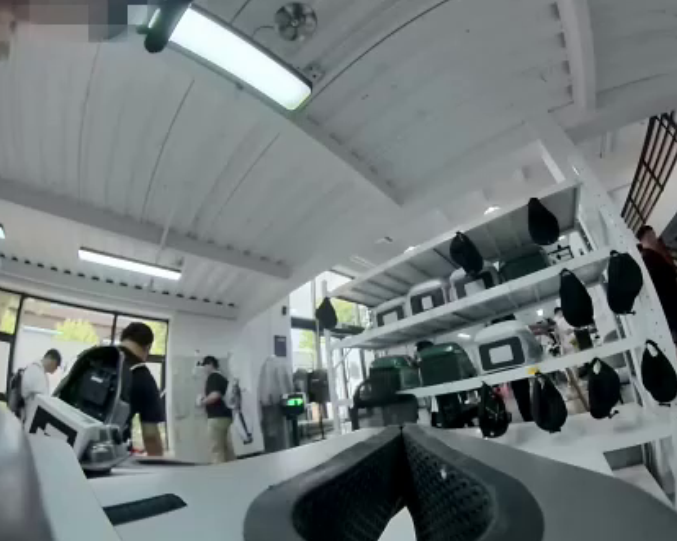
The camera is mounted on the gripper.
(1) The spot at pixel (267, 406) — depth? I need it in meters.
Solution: 1.771 meters
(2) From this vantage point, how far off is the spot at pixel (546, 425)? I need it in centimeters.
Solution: 64.6 centimeters
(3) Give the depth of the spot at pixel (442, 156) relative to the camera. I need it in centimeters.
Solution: 206.6 centimeters
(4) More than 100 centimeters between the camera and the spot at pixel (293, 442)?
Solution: yes
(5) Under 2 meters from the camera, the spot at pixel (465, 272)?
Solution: yes
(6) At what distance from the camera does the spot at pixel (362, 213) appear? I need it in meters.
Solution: 2.751 meters
